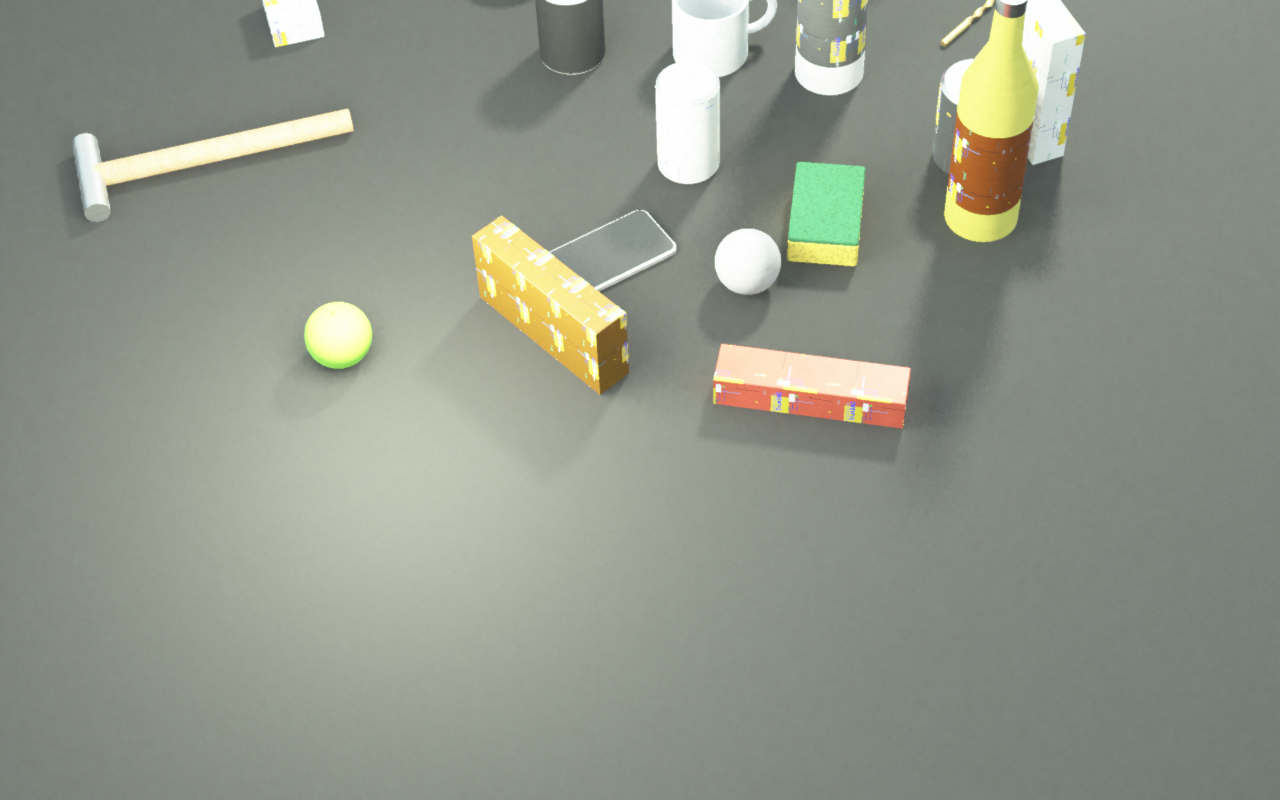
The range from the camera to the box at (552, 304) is 2.0 m.
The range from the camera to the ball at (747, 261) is 2.1 m.
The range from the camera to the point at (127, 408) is 2.1 m.
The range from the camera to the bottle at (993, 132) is 2.1 m.
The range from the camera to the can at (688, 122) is 2.2 m.
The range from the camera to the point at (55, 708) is 1.9 m.
